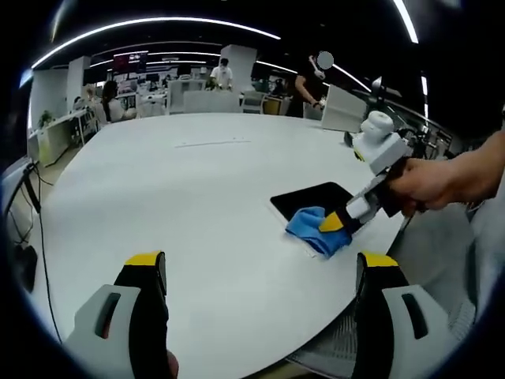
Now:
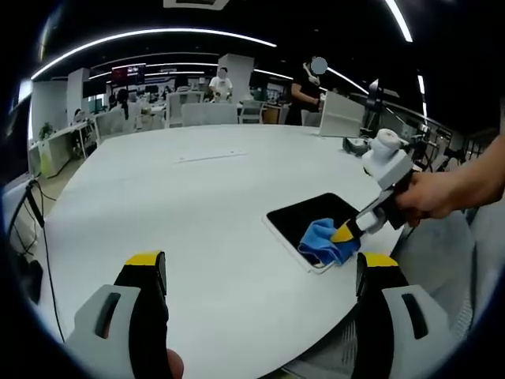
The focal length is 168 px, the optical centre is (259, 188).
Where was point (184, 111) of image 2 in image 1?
[185, 99]
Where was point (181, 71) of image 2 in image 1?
[183, 60]
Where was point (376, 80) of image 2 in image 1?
[379, 78]
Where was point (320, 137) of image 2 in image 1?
[322, 130]
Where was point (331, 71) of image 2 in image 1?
[336, 67]
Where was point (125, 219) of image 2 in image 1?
[124, 201]
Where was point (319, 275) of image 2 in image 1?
[322, 261]
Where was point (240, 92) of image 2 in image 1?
[241, 83]
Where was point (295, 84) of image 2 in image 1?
[300, 77]
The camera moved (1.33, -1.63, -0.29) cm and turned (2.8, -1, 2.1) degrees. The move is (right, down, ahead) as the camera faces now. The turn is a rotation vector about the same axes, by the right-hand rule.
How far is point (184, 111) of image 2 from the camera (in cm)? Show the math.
Match in image 1: (185, 99)
Lens distortion: too large to triangulate
Estimated depth ~ 106.4 cm
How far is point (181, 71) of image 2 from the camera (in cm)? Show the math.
Match in image 1: (183, 60)
Lens distortion: too large to triangulate
Estimated depth ~ 371.0 cm
